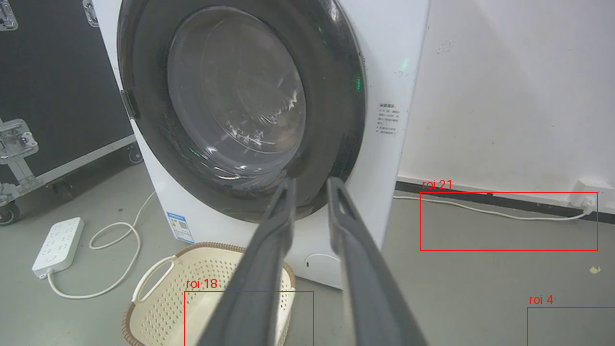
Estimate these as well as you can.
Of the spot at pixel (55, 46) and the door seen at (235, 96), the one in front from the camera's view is the door seen at (235, 96).
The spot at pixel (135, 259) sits 710 mm from the camera.
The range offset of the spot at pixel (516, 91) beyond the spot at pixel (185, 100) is 200 mm.
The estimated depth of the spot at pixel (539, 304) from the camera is 557 mm.
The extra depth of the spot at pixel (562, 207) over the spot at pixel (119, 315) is 245 mm.
